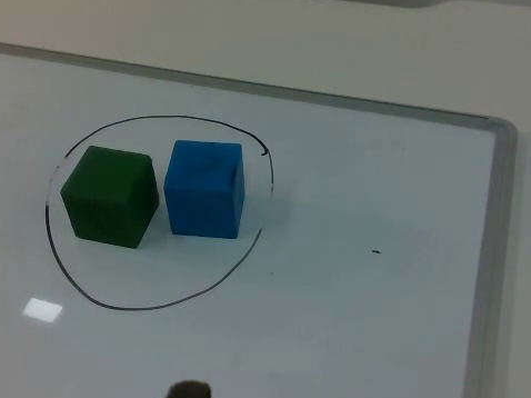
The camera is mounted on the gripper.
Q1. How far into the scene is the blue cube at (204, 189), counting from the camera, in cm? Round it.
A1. That's 45 cm.

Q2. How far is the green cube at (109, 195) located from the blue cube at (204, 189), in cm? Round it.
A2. That's roughly 7 cm.

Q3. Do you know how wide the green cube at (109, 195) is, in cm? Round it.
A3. I'd put it at 7 cm.

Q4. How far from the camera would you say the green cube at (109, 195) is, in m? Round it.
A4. About 0.46 m from the camera.

